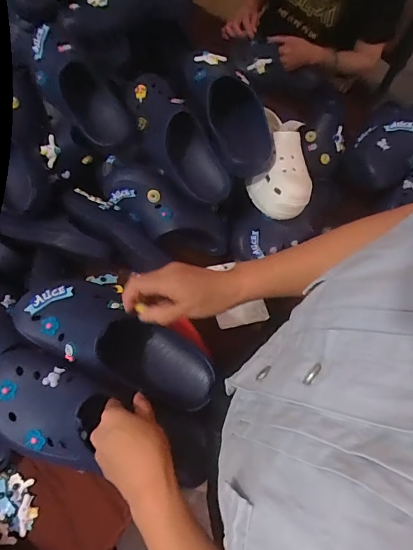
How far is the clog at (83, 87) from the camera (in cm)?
70.6
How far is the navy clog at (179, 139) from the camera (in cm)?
73.5
